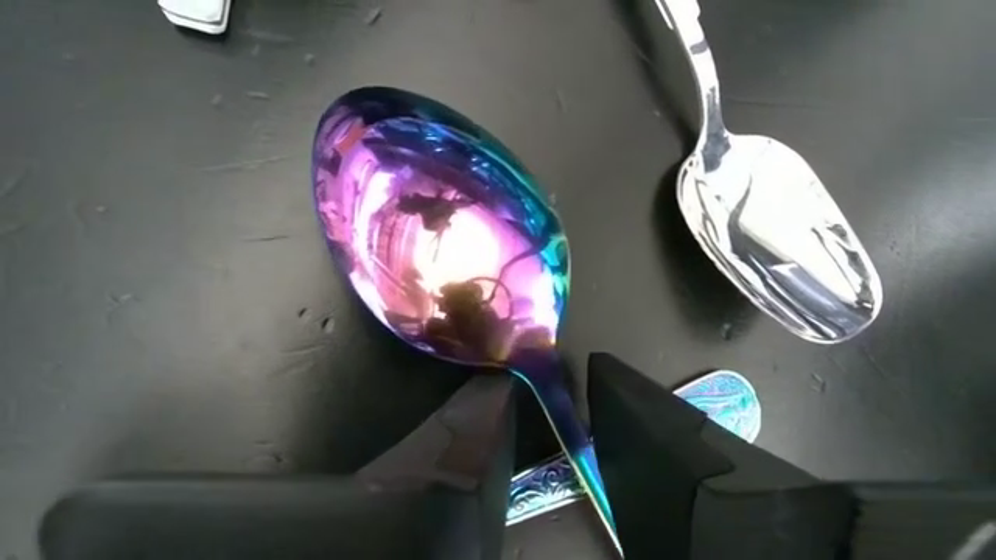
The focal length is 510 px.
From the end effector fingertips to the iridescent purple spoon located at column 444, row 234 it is 4 cm.
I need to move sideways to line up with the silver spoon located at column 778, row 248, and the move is 5 cm to the right.
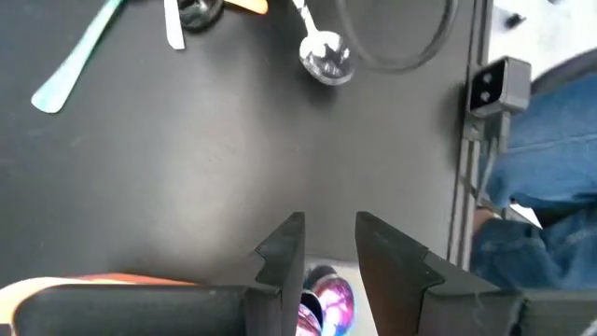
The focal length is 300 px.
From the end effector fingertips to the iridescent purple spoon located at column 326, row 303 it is 15 cm.
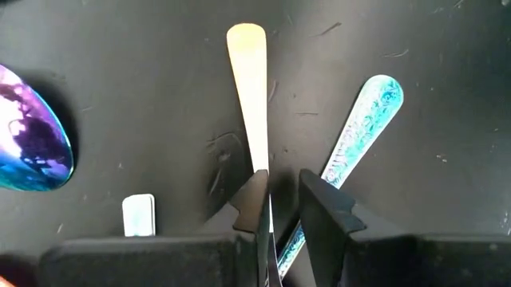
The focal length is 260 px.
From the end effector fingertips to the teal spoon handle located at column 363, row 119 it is 5 cm.
